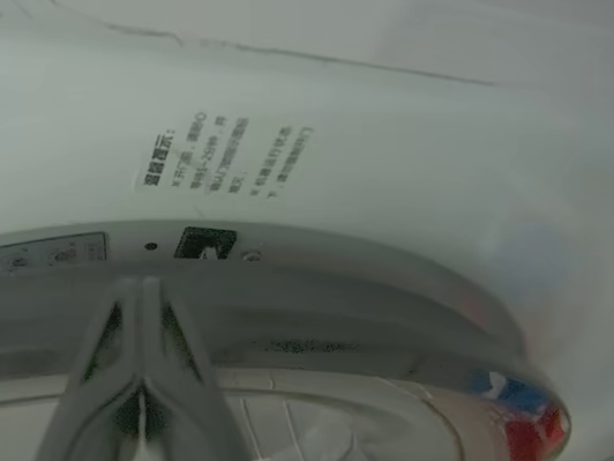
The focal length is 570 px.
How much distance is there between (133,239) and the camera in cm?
18.8

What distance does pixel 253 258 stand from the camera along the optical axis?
21.0 cm

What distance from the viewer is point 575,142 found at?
220 millimetres

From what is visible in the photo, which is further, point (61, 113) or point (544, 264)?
point (544, 264)

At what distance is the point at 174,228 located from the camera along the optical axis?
0.625 ft

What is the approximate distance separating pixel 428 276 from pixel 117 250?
0.13m

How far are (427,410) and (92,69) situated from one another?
6.76 inches

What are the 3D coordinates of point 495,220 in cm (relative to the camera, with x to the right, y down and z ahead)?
(6.6, -0.3, 23.9)

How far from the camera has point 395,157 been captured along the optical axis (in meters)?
0.20

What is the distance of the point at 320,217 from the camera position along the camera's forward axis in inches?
8.16

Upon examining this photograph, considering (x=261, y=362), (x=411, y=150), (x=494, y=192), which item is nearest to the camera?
(x=261, y=362)

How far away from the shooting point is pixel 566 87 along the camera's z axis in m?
0.22

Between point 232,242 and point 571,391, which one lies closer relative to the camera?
point 232,242

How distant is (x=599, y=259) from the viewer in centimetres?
28.3

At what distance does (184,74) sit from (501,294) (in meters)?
0.19

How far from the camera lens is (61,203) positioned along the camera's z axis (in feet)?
0.55

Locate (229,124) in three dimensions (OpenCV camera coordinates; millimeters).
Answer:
(-22, -31, 166)

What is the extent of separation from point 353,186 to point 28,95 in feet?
0.35

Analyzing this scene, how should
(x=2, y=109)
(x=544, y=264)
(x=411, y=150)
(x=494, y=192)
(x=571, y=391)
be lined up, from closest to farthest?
(x=2, y=109) → (x=411, y=150) → (x=494, y=192) → (x=544, y=264) → (x=571, y=391)

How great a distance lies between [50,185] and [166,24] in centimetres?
5.7

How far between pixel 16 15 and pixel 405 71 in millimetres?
116

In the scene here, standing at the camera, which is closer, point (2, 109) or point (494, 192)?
point (2, 109)

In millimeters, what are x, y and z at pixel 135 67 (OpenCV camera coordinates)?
(-44, -43, 145)
